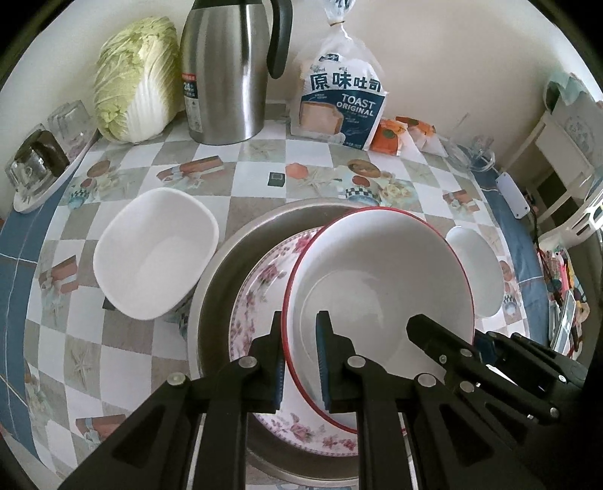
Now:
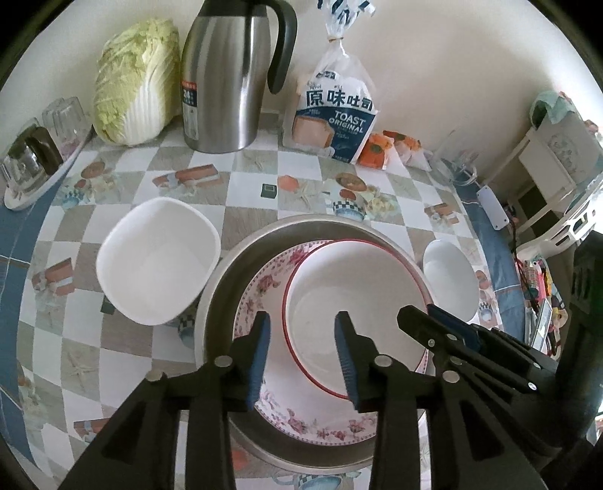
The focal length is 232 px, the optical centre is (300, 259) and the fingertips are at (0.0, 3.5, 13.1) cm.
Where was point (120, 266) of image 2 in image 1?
[118, 260]
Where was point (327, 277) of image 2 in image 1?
[342, 261]
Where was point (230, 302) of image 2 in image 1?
[228, 295]
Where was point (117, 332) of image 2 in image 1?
[118, 328]
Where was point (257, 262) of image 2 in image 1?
[258, 251]
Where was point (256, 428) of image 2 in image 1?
[257, 434]
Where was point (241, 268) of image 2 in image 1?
[240, 258]
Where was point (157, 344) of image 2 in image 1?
[157, 341]
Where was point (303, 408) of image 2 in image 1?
[309, 413]
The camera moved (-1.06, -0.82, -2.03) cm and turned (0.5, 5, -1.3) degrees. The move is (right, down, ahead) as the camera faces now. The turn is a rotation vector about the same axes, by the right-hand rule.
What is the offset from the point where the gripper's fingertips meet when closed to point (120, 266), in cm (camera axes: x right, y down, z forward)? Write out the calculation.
In image 1: (118, 260)
Lens distortion: too large to triangulate
Estimated depth ≈ 17.0 cm
Right of the camera ≈ -16.9 cm
Down from the camera ≈ 0.7 cm
Offset = (right, down, depth) − fingertips = (-16.9, 0.7, 17.0) − (0.0, 3.5, 13.1) = (-16.9, -2.8, 3.9) cm
Between the fingers? no
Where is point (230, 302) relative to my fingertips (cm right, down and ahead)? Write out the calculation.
In image 1: (228, 295)
Lens distortion: small
Without the rotation = (228, 295) rotated by (-0.5, -5, 1.3) degrees = (204, 296)
Shift in x = 204 − 230 = -26 px
Pixels from centre = 204 − 300 = -96 px
Depth = (focal length × move right − pixels from centre × move ahead) / shift = (232 × (-1.06) − (-96) × (-2.03)) / (-26) = (-245.92 − 194.88) / (-26) = -440.8 / (-26) = 17.0 cm
Right of the camera ≈ -5.3 cm
Down from the camera ≈ 3.3 cm
Offset = (right, down, depth) − fingertips = (-5.3, 3.3, 17.0) − (0.0, 3.5, 13.1) = (-5.3, -0.2, 3.9) cm
Between the fingers? no
